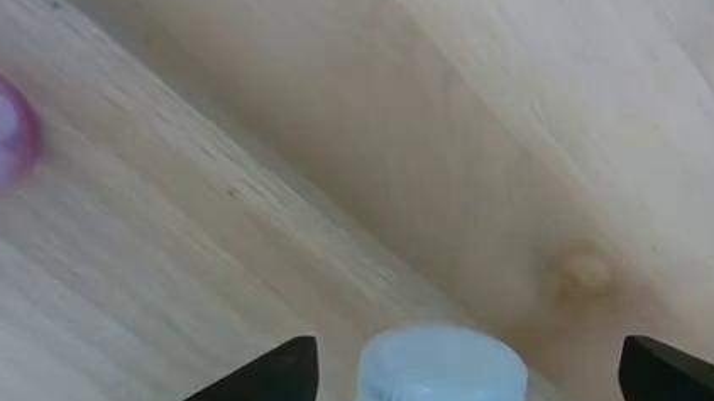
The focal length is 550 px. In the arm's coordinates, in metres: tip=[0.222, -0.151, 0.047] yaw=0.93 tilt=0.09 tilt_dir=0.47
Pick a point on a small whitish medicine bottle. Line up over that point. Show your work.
Small whitish medicine bottle: pixel (442, 379)
Spot straight below the gripper: (461, 363)
Gap right in the picture ≈ -0.005 m
Gap up in the picture ≈ 0.004 m
Picture right, in the arm's axes = (cos(yaw), sin(yaw)) = (cos(0.93), sin(0.93)) = (0.598, 0.802)
Picture up, in the arm's axes = (-sin(yaw), cos(yaw)) = (-0.802, 0.598)
Move = gap right × picture right + gap up × picture up = -0.005 × (0.598, 0.802) + 0.004 × (-0.802, 0.598) = (-0.006, -0.002) m
New position = tip + move = (0.222, -0.151) + (-0.006, -0.002) = (0.216, -0.153) m
Length of the move = √((-0.006)² + (-0.002)²) = 0.006 m
Lined up before the move (within 0.02 m)? 0.006 < 0.02, so yes
